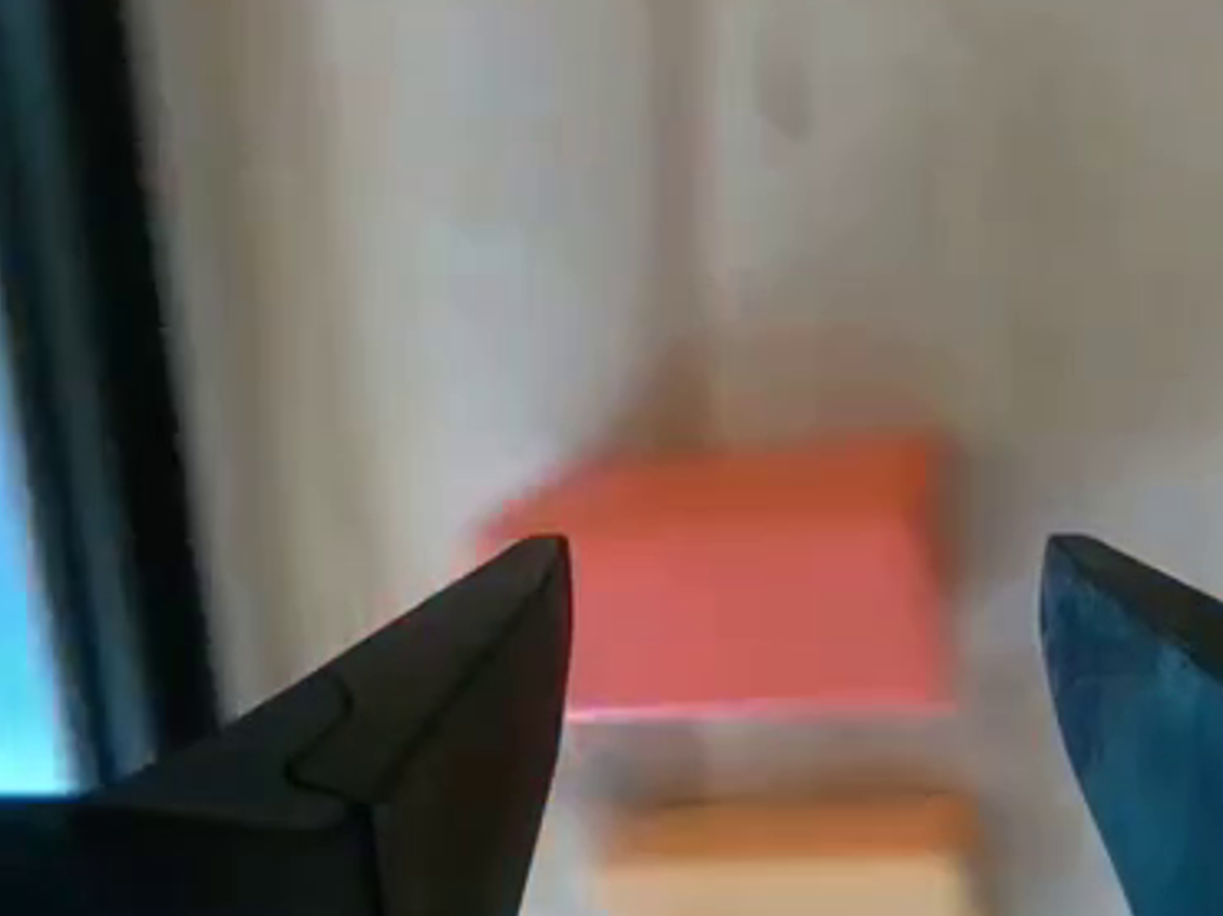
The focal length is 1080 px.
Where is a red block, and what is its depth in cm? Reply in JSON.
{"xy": [755, 553], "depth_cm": 14.5}
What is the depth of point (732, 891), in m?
0.174
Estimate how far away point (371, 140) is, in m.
0.171
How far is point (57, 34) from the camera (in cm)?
17.0
